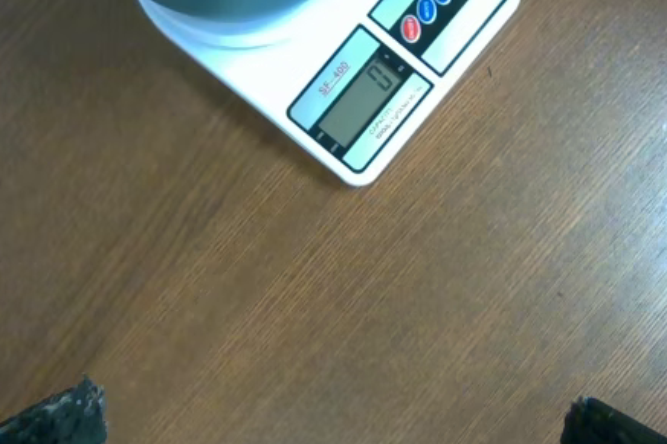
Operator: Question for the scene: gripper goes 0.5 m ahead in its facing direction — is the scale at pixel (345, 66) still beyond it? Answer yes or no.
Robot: No.
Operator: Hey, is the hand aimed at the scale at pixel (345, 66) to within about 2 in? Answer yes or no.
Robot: Yes.
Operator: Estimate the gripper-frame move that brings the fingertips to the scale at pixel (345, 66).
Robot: 0.003 m right, then 0.039 m up, then 0.228 m forward.
